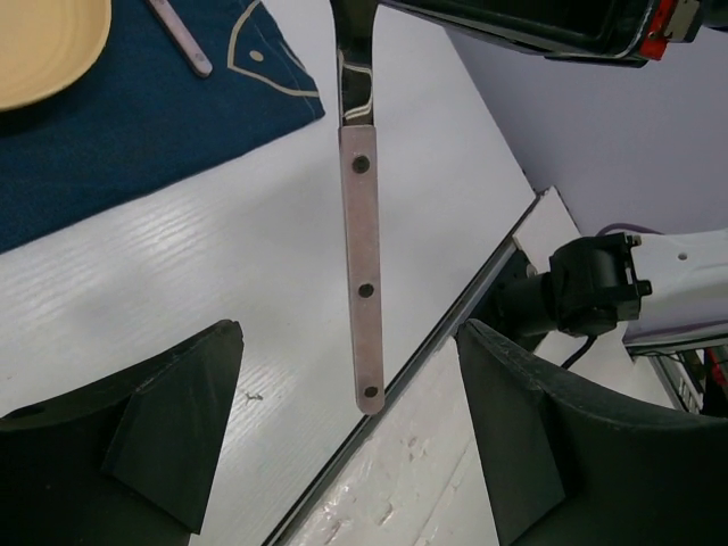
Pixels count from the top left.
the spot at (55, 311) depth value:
23.0cm
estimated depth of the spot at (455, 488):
38.5cm
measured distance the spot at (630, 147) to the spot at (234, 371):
66.1cm
